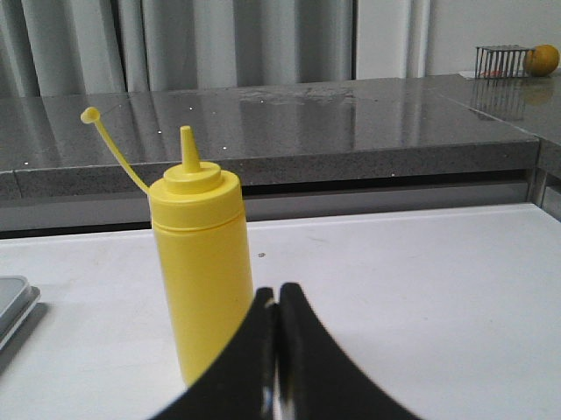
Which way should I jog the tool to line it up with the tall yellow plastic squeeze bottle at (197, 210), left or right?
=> Left.
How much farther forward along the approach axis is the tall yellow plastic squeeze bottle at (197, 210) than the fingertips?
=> 0.15 m.
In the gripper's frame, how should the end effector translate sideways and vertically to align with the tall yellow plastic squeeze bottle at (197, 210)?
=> 0.05 m left, 0.03 m down.
